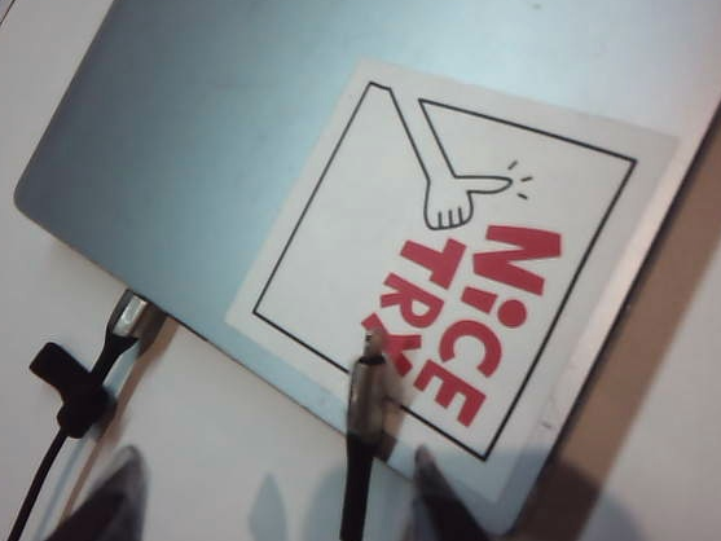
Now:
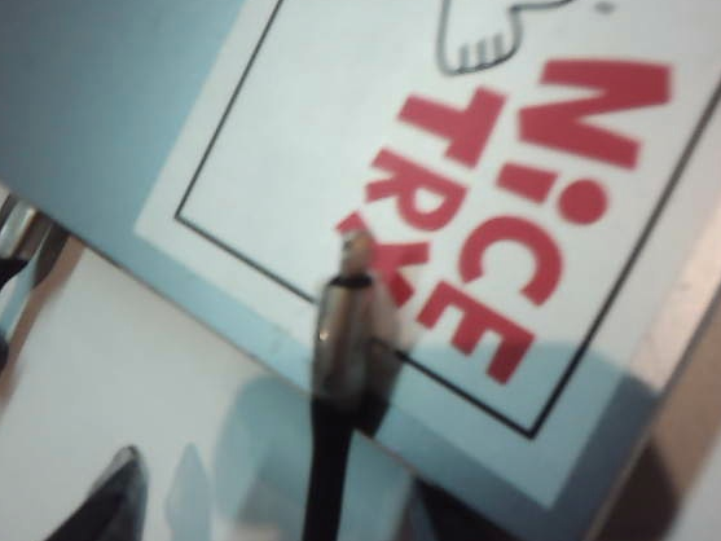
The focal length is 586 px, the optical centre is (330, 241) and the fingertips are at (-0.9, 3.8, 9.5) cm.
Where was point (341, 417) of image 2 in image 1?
[365, 448]
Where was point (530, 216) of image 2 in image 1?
[481, 321]
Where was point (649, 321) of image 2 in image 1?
[551, 388]
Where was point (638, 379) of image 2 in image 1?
[546, 424]
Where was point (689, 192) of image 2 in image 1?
[572, 310]
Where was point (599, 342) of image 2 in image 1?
[523, 400]
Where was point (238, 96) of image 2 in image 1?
[295, 234]
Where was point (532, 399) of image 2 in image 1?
[485, 436]
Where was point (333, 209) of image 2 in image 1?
[359, 311]
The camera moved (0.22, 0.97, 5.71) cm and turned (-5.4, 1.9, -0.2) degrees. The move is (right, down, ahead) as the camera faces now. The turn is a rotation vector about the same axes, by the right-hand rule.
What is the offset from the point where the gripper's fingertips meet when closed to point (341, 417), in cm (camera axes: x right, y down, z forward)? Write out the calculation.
In image 1: (365, 448)
Lens distortion: small
Without the rotation = (365, 448) rotated by (5.4, -1.9, 0.2) degrees = (344, 388)
Parallax in y = 388 - 417 = -29 px
Pixels from centre = 388 - 241 = 147 px
Depth = (focal length × move down - pixels from centre × move ahead) / parallax = (586 × 0.97 - 147 × 5.71) / (-29) = (568.42 - 839.37) / (-29) = -270.95 / (-29) = 9.3 cm
Right of the camera = (x - centre x) × depth / focal length = (341 - 330) × 9.3 / 586 = 0.2 cm
Down from the camera = (y - centre y) × depth / focal length = (417 - 241) × 9.3 / 586 = 2.8 cm
Offset = (right, down, depth) - fingertips = (0.2, 2.8, 9.3) - (-0.9, 3.8, 9.5) = (1.1, -1.0, -0.2) cm
Between the fingers? yes
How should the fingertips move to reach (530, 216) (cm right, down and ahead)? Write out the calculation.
In image 1: (481, 321)
Lens distortion: small
Without the rotation = (481, 321) rotated by (5.4, -1.9, 0.2) degrees = (459, 265)
Parallax in x = 459 - 530 = -71 px
Pixels from centre = 459 - 330 = 129 px
Depth = (focal length × move right - pixels from centre × move ahead) / parallax = (586 × 0.22 - 129 × 5.71) / (-71) = (128.92 - 736.59) / (-71) = -607.67 / (-71) = 8.6 cm
Right of the camera = (x - centre x) × depth / focal length = (530 - 330) × 8.6 / 586 = 2.9 cm
Down from the camera = (y - centre y) × depth / focal length = (216 - 241) × 8.6 / 586 = -0.4 cm
Offset = (right, down, depth) - fingertips = (2.9, -0.4, 8.6) - (-0.9, 3.8, 9.5) = (3.8, -4.2, -0.9) cm
Between the fingers? no
